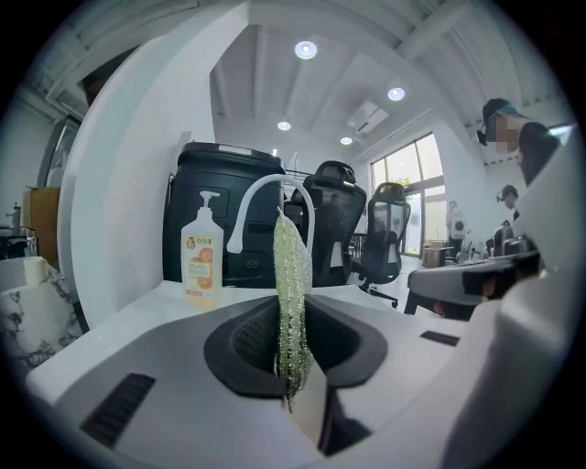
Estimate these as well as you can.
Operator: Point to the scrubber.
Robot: (290, 293)
